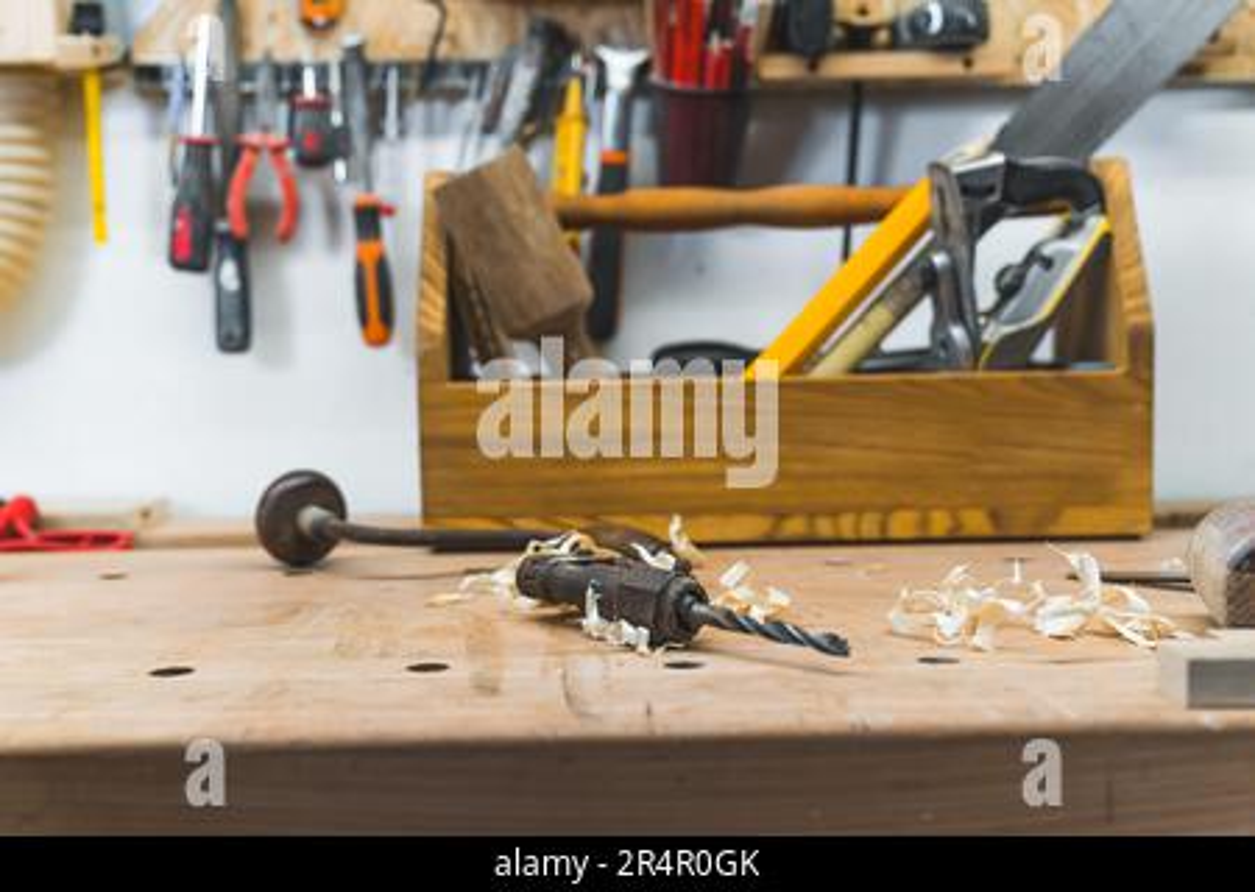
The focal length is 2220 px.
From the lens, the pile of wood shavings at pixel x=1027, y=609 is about 4 feet away.
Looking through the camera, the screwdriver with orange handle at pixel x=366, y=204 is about 5 feet away.
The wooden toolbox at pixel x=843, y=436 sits 5 feet from the camera.
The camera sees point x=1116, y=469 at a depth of 5 feet.
